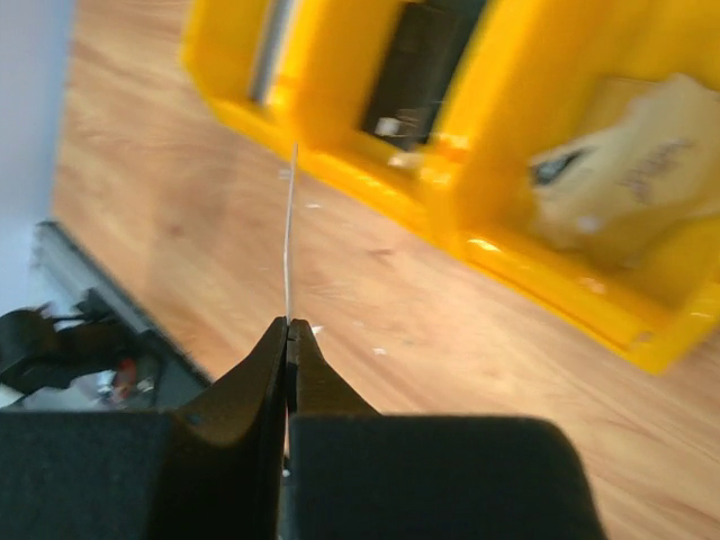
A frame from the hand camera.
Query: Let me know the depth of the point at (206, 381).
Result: Looks like 19.2 inches.
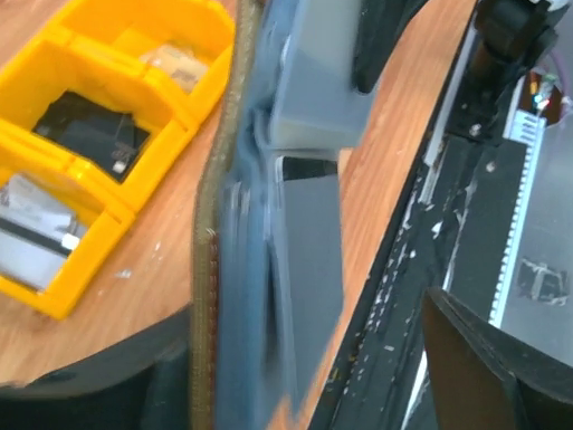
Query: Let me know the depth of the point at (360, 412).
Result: Looks like 17.3 inches.
